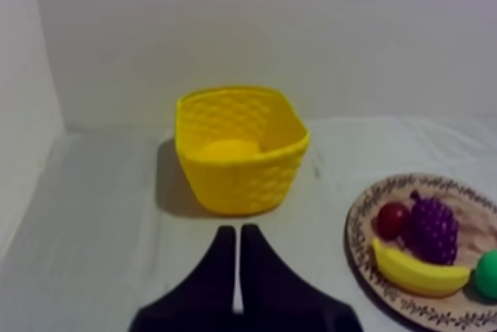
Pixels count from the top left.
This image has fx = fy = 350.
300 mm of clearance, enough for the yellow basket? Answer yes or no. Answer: yes
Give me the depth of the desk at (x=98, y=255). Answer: around 459 mm
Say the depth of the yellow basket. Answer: around 446 mm
